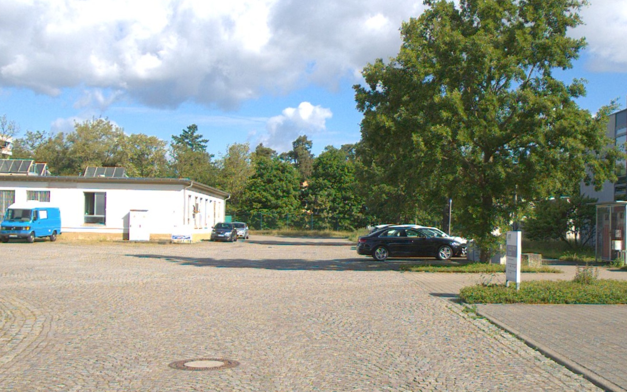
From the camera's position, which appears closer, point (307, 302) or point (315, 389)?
point (315, 389)

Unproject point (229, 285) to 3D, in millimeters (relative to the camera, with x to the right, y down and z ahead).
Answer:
(-2138, 2182, 19529)

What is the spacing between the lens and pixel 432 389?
7249 mm

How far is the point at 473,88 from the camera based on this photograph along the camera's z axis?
78.2 feet

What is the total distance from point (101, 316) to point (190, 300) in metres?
2.88

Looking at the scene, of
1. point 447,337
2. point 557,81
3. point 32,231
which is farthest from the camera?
point 32,231

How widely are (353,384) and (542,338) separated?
4.08 m

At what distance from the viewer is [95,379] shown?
25.4 ft

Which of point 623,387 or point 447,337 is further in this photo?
point 447,337

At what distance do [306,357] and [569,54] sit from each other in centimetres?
1965

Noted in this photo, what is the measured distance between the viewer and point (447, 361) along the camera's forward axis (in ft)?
28.8

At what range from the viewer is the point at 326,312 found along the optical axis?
13.6 m

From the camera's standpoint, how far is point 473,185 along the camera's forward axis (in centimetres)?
2664

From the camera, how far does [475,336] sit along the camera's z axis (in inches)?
421

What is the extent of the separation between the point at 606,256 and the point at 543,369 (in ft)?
75.1

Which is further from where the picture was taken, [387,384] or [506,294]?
[506,294]

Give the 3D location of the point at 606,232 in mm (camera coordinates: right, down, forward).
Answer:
(11473, 1344, 29642)

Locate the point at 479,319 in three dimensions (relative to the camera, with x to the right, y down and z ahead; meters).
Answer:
(2.79, 1.97, 12.75)

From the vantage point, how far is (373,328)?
11.7 meters

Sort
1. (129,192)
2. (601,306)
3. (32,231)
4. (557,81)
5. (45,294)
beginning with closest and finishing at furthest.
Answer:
(601,306) → (45,294) → (557,81) → (32,231) → (129,192)

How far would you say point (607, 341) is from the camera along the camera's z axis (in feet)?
33.2

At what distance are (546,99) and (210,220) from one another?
48.3m

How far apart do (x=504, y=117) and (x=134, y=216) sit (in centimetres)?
3308
